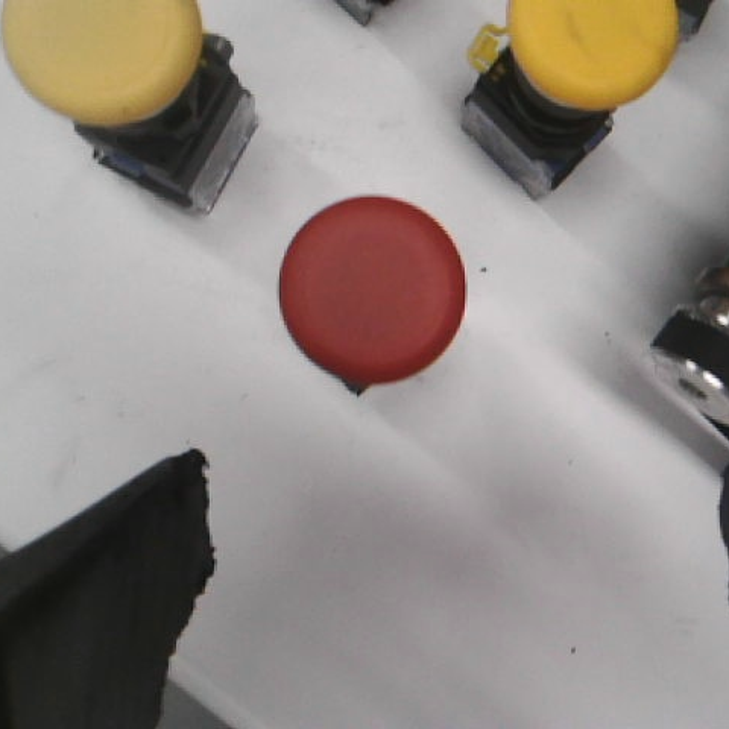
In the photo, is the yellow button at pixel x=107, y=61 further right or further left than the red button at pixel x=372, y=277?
left
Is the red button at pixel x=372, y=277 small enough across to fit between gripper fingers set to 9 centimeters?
Yes
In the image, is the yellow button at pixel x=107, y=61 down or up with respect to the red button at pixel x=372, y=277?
up
